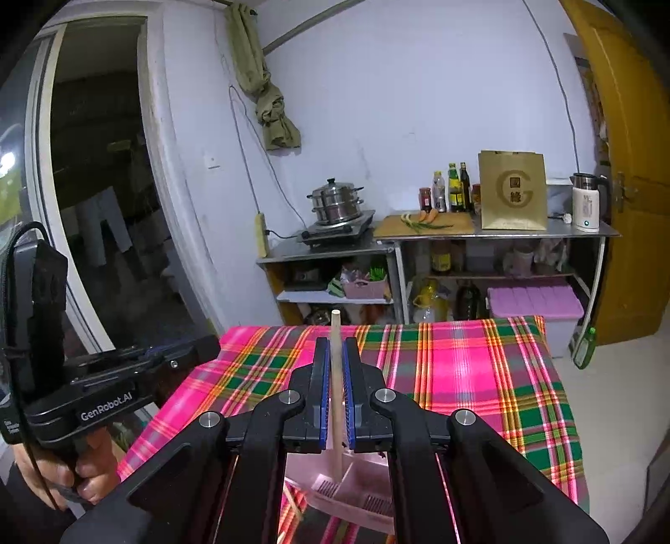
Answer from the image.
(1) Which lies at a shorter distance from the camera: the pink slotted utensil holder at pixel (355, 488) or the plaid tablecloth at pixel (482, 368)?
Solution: pink slotted utensil holder
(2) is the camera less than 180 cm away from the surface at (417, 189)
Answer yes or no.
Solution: yes
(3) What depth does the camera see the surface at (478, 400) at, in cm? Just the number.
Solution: 32.8
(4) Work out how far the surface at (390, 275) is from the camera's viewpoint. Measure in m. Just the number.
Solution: 1.137
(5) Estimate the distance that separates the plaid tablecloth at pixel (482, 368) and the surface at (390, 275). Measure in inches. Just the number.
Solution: 30.6
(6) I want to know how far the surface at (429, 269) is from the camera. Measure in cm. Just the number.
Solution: 137.6
